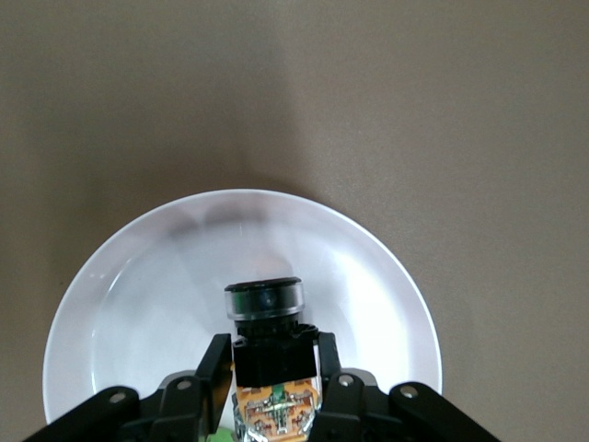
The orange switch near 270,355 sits 0.14 m from the camera.
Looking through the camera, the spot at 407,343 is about 0.17 m away.
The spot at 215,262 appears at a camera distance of 0.17 m.
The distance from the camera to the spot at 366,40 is 0.17 m.
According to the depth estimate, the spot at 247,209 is 0.17 m from the camera.
